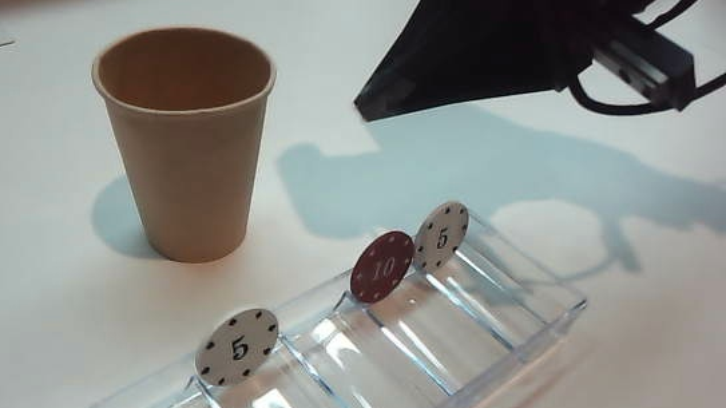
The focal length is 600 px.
- length (the paper cup) (centimetres): 11
- gripper opening for the paper cup (centimetres): 6
- the paper cup depth (from camera) (centimetres): 25
